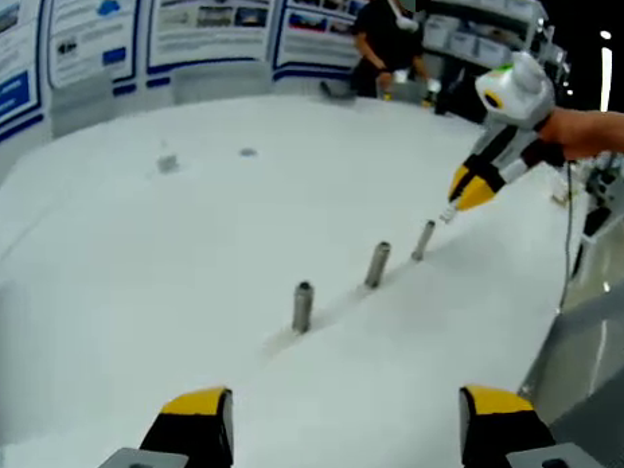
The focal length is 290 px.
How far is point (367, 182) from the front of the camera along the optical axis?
20.67 inches

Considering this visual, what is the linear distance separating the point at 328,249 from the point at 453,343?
187 millimetres

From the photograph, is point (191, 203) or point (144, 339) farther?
point (191, 203)

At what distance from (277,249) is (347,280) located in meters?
0.09

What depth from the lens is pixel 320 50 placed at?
7.181ft

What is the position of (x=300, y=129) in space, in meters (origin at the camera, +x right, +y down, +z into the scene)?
(-0.035, -0.281, 0.736)

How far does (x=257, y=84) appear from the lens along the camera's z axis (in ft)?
3.50

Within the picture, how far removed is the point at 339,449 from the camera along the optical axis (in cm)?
17.0

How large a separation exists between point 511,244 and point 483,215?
0.09 m

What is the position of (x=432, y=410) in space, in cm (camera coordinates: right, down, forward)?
(10.2, 15.3, 19.7)

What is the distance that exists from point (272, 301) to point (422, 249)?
0.20 metres

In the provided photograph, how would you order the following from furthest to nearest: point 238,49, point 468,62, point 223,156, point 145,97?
point 468,62
point 238,49
point 145,97
point 223,156

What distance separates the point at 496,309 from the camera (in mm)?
299

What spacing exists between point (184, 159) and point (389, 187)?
40.7 centimetres

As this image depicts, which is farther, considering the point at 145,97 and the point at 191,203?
the point at 145,97

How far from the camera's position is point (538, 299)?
320mm

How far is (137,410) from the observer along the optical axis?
6.64 inches

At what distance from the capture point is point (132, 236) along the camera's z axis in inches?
13.07

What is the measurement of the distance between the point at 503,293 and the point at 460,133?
1054 millimetres

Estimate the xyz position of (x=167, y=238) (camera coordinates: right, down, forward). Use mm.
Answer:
(-188, 3, 337)

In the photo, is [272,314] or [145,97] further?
[145,97]

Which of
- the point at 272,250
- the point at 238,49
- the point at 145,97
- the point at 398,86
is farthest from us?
the point at 238,49

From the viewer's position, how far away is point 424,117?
1230 mm
